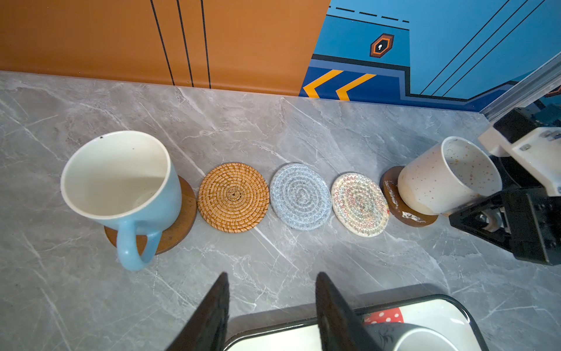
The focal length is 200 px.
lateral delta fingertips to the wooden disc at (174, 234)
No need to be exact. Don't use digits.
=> left: one hundred twenty-six millimetres
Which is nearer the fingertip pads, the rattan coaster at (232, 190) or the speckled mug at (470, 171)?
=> the rattan coaster
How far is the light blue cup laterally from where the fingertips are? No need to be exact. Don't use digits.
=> left: one hundred ten millimetres
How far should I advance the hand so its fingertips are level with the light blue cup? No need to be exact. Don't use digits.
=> seventy-six millimetres
